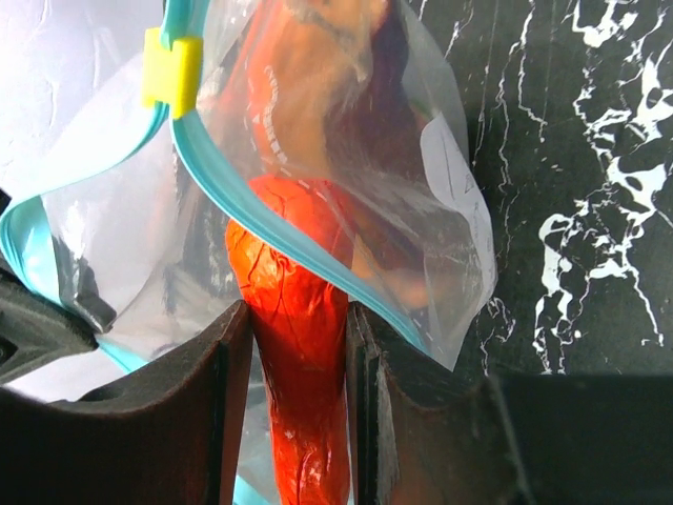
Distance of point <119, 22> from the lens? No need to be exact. 614 mm
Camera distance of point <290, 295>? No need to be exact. 123 mm
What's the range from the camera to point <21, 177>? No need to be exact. 591 mm
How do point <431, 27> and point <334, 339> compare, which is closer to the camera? point <334, 339>
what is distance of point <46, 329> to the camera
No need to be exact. 136 mm
